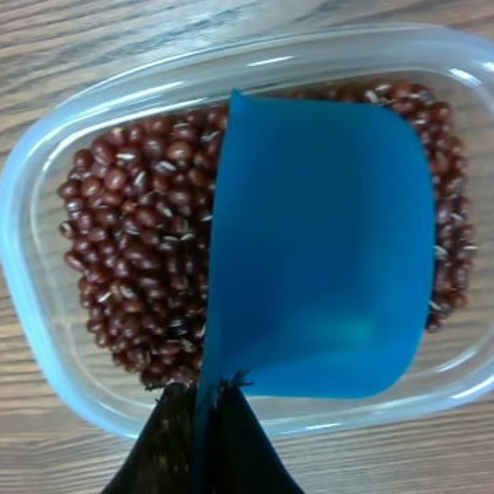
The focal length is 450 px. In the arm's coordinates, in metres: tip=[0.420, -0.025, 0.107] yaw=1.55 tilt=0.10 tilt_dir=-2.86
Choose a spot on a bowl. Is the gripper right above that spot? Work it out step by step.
Bowl: at (472, 356)
Spot straight below the gripper: (223, 240)
Offset right in the picture ~ 0.122 m
Offset up in the picture ~ -0.056 m
Picture right, in the arm's axes = (cos(yaw), sin(yaw)) = (cos(1.55), sin(1.55)) = (0.021, 1.000)
Picture up, in the arm's axes = (-sin(yaw), cos(yaw)) = (-1.000, 0.021)
Move = offset right * picture right + offset up * picture up = 0.122 * (0.021, 1.000) + (-0.056) * (-1.000, 0.021) = (0.059, 0.121) m
New position = tip + move = (0.420, -0.025) + (0.059, 0.121) = (0.479, 0.096) m
Length of the move = sqrt(0.059**2 + 0.121**2) = 0.135 m
Lined up (within 0.02 m)? 0.135 >= 0.02, so no
